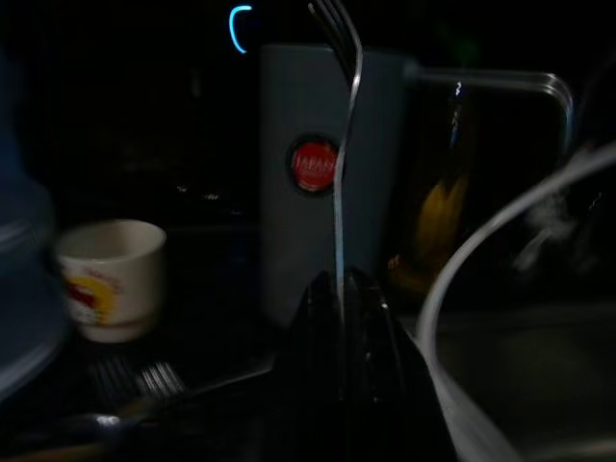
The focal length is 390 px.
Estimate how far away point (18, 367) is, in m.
0.272
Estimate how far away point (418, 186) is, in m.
0.397
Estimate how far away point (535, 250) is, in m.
0.448
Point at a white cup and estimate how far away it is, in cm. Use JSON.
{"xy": [122, 307], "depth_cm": 30.1}
